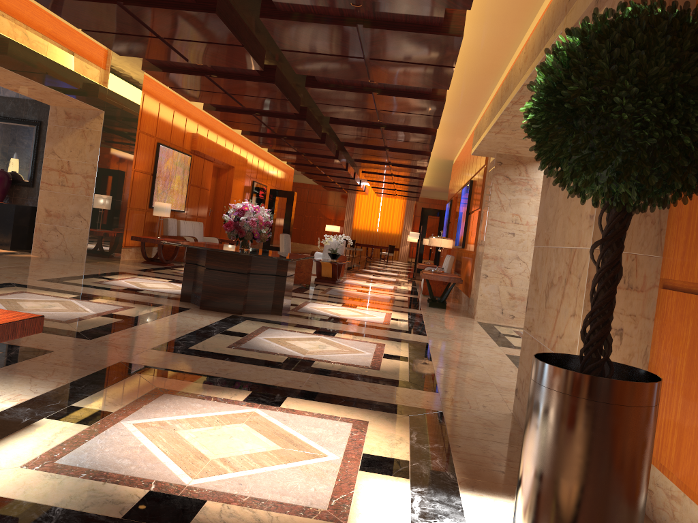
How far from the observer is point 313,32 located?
668 centimetres

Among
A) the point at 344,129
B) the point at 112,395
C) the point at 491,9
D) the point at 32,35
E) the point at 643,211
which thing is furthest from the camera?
the point at 344,129

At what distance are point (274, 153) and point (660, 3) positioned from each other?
17096 mm

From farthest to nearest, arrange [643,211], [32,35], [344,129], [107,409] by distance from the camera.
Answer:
[344,129] → [32,35] → [107,409] → [643,211]

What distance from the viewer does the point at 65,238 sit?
35.7ft

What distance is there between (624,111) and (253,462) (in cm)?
216

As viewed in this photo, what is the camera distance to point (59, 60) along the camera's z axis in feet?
31.1

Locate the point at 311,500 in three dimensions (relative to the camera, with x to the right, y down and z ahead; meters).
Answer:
(-0.16, 1.09, 2.49)

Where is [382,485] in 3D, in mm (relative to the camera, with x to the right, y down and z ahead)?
(150, 1124, 2735)

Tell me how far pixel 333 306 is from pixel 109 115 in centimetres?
556

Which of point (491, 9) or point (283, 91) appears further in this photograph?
point (283, 91)

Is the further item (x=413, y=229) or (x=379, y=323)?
(x=413, y=229)

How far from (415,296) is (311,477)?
1006 centimetres

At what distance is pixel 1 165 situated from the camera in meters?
12.1

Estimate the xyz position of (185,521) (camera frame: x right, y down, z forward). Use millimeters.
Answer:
(-594, 1030, 2190)

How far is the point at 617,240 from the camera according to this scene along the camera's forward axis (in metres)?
1.94

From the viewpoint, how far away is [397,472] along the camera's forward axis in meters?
2.91

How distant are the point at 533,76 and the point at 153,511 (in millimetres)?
4698

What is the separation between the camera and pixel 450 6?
5.48 metres

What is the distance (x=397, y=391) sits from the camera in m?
4.46

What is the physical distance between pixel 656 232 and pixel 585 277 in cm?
40

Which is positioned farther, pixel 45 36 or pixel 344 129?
pixel 344 129

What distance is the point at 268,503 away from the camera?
2.41m
